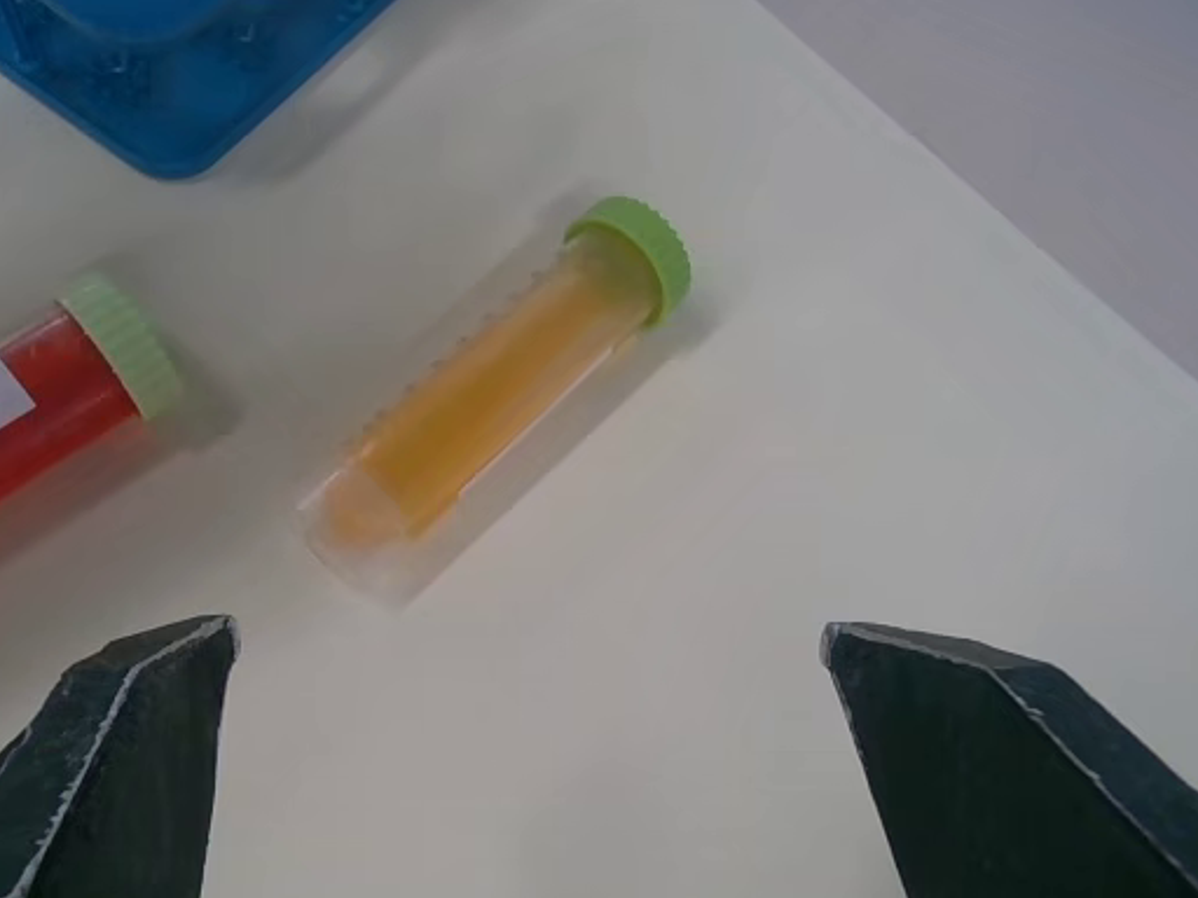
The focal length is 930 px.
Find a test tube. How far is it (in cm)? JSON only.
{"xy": [618, 277], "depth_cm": 24.0}
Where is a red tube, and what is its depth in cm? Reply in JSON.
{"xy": [83, 401], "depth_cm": 20.4}
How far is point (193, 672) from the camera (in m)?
0.087
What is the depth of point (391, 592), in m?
0.224
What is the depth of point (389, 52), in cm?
27.7
